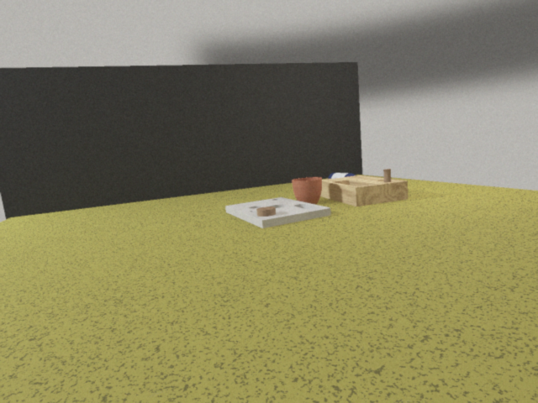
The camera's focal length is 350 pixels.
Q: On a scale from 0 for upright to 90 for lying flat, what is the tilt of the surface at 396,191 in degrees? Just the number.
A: 0
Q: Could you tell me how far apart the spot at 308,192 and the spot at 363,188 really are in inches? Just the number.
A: 4.8
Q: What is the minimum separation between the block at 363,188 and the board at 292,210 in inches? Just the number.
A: 3.4
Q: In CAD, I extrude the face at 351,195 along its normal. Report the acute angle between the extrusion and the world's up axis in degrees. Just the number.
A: 90
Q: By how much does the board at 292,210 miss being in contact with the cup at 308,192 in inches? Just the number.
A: 0.4
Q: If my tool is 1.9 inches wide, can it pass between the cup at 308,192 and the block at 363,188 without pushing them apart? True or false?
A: False
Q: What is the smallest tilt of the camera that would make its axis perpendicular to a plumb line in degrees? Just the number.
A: 9
